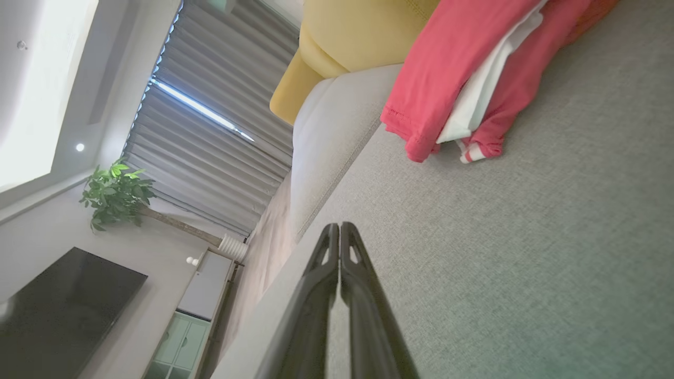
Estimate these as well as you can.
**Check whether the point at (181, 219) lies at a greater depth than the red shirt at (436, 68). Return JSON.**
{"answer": true}

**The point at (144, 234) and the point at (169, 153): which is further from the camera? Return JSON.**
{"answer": "point at (169, 153)"}

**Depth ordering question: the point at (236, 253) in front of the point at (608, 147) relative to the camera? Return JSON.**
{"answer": false}

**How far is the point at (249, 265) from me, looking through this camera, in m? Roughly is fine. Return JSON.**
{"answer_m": 2.9}

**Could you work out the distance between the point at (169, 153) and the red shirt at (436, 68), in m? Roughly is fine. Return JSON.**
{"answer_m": 4.1}

